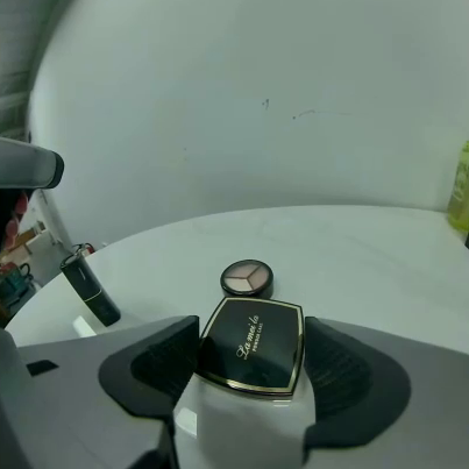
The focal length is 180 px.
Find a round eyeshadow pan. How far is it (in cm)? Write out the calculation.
Pixel: (247, 277)
Edge pixels: (220, 278), (272, 278)
Span in the image = 272 - 220 = 52 px
Real span: about 5.0 cm
Depth = focal length * real span / span in the image = 180 * 5.0 / 52 = 17.3 cm
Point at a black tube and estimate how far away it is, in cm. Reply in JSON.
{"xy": [90, 288], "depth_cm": 12.0}
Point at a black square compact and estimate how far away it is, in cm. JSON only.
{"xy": [251, 342], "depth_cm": 9.9}
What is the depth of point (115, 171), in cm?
63.1
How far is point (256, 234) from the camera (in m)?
0.28
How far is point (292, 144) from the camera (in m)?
0.34
